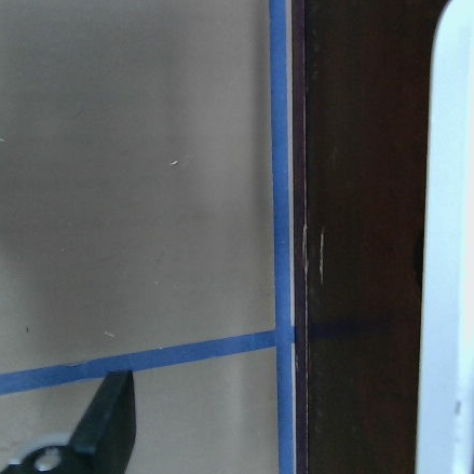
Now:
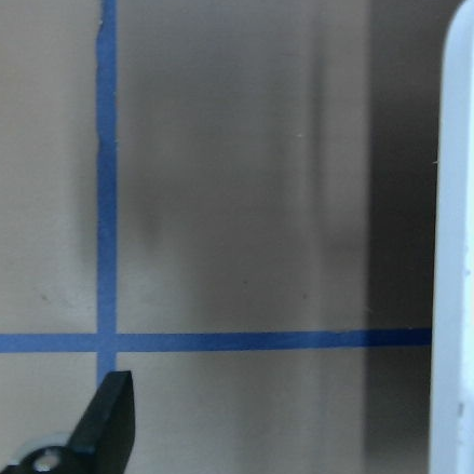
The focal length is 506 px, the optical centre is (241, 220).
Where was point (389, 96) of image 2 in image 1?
[107, 90]
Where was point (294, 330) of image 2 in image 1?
[20, 368]
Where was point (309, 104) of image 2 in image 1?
[6, 102]
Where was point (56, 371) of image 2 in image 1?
out of view
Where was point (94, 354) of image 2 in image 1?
out of view
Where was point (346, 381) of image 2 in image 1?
hidden
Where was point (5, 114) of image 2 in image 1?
out of view
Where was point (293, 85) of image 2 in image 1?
out of view
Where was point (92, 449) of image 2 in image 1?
on the gripper
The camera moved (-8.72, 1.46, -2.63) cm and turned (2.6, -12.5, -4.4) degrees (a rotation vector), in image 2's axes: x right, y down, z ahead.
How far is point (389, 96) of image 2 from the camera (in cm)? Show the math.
Match in image 1: (107, 90)
Lens distortion: small
With the camera's turn undone = (107, 90) rotated by (-2.6, 12.5, 4.4) degrees = (230, 113)
Disparity in x = 230 − 389 = -159 px
Pixels from centre = 230 − 241 = -11 px
Depth = (focal length × move right − pixels from centre × move ahead) ÷ disparity = (506 × (-8.72) − (-11) × (-2.63)) ÷ (-159) = (-4412.32 − 28.93) ÷ (-159) = -4441.25 ÷ (-159) = 27.9 cm
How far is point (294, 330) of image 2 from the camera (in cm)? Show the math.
Match in image 1: (20, 368)
Lens distortion: small
With the camera's turn undone = (20, 368) rotated by (-2.6, 12.5, 4.4) degrees = (129, 370)
Disparity in x = 129 − 294 = -165 px
Pixels from centre = 129 − 241 = -112 px
Depth = (focal length × move right − pixels from centre × move ahead) ÷ disparity = (506 × (-8.72) − (-112) × (-2.63)) ÷ (-165) = (-4412.32 − 294.56) ÷ (-165) = -4706.88 ÷ (-165) = 28.5 cm
